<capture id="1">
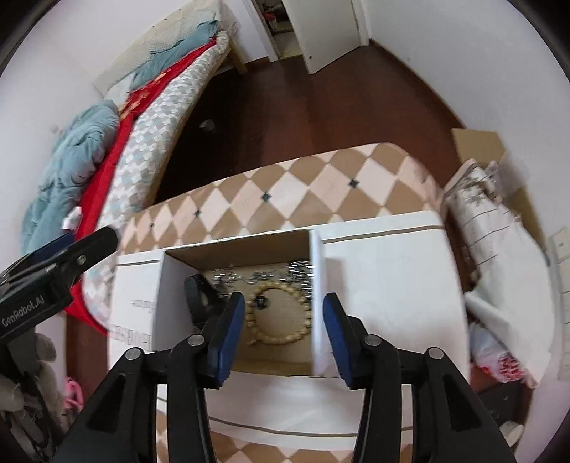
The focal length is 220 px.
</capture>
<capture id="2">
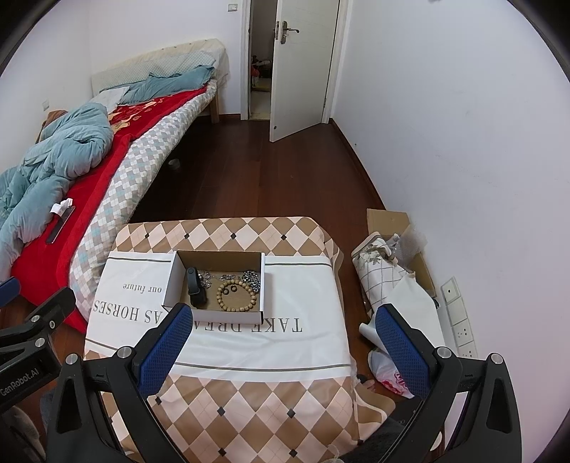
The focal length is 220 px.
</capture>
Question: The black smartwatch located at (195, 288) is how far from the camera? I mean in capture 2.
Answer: I'd say 15.0 inches.

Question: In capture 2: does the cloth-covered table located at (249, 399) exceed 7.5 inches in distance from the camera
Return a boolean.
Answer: true

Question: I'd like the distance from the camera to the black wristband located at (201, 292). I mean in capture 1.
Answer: Roughly 8.7 inches.

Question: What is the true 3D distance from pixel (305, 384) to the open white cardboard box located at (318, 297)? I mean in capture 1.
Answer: Approximately 4.5 inches.

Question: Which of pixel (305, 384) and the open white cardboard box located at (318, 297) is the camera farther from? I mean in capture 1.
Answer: The farther one is pixel (305, 384).

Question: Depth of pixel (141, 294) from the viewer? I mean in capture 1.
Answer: The camera is 12.4 inches from pixel (141, 294).

